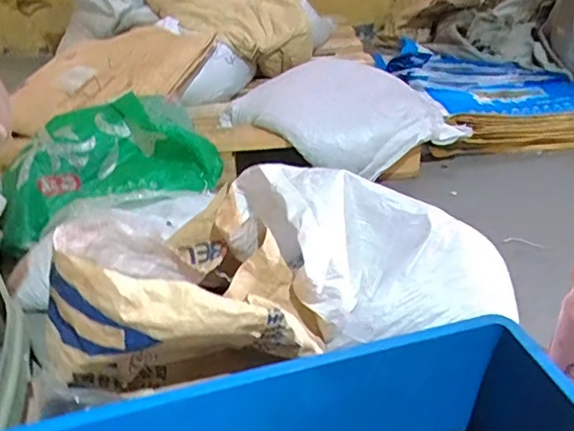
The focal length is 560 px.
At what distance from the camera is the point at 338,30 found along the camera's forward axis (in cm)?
203.5

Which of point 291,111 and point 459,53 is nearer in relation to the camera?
point 291,111

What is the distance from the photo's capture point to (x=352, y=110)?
125.0 centimetres

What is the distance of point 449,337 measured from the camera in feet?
2.067

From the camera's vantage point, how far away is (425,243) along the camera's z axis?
2.759 feet

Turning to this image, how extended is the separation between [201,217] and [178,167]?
0.441 metres

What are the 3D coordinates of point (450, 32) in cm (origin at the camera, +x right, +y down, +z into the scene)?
(58.9, -65.8, 200.6)

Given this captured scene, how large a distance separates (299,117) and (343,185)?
45.3cm

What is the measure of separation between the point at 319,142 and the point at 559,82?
3.319ft

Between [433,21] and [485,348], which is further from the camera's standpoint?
[433,21]

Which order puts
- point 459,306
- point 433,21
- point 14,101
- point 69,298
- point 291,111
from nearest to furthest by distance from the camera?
point 69,298 < point 459,306 < point 291,111 < point 14,101 < point 433,21

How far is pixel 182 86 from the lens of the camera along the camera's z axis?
54.73 inches

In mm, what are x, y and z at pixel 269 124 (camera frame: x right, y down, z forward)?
(-42, -215, 1310)

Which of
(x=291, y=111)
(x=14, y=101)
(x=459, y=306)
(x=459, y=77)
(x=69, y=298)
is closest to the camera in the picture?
(x=69, y=298)

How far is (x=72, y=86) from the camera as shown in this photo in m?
1.404

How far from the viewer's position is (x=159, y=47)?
148.9 centimetres

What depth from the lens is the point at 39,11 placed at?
2.241 meters

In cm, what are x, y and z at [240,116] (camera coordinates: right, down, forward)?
(-11.4, -24.4, 137.6)

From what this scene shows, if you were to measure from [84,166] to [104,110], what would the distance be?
13.8cm

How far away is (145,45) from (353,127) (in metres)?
0.655

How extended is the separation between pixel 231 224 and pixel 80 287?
0.216 metres

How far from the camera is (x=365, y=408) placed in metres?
0.669

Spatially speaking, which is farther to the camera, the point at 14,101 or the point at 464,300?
the point at 14,101
